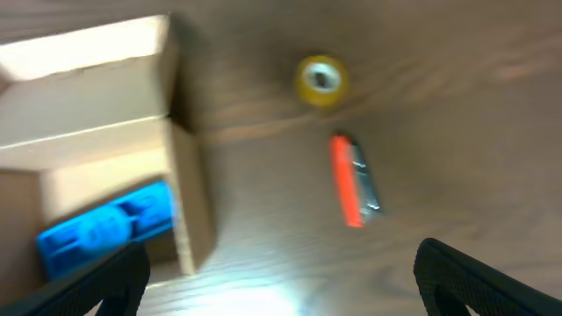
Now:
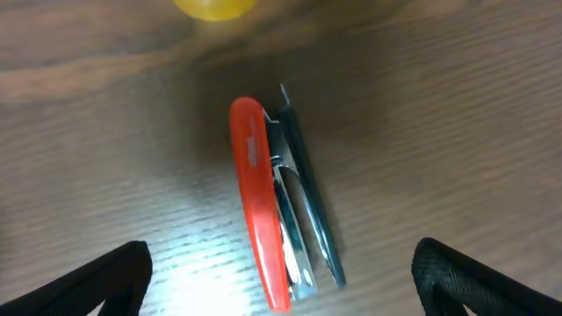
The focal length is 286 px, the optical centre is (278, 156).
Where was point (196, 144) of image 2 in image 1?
[315, 156]
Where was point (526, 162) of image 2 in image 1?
[465, 162]
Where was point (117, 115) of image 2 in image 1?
[282, 144]
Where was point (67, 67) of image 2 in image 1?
[262, 124]
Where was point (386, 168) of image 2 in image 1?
[400, 166]
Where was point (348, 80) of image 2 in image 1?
[379, 127]
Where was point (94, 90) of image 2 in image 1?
[272, 134]
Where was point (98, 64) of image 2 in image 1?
[274, 123]
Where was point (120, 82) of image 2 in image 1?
[283, 130]
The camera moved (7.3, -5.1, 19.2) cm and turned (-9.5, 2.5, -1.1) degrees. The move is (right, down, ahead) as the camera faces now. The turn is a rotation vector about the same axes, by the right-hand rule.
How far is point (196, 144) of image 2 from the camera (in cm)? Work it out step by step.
Same point in image 1: (315, 156)
Lens distortion: small
Corrected for the turn = (315, 156) rotated by (9.5, -2.5, 1.1) degrees = (303, 109)
Parallax in x = 303 - 196 = 107 px
Pixels from centre = 303 - 278 = 25 px
Depth = (focal length · move right - pixels from centre · move ahead) / parallax = (286 · 7.3 - 25 · 19.2) / 107 = (2087.8 - 480) / 107 = 1607.8 / 107 = 15.0 cm
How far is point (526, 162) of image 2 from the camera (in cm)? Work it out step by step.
Same point in image 1: (465, 162)
Lens distortion: small
Corrected for the turn = (465, 162) rotated by (9.5, -2.5, 1.1) degrees = (450, 118)
Parallax in x = 450 - 526 = -76 px
Pixels from centre = 450 - 278 = 172 px
Depth = (focal length · move right - pixels from centre · move ahead) / parallax = (286 · 7.3 - 172 · 19.2) / (-76) = (2087.8 - 3302.4) / (-76) = -1214.6 / (-76) = 16.0 cm
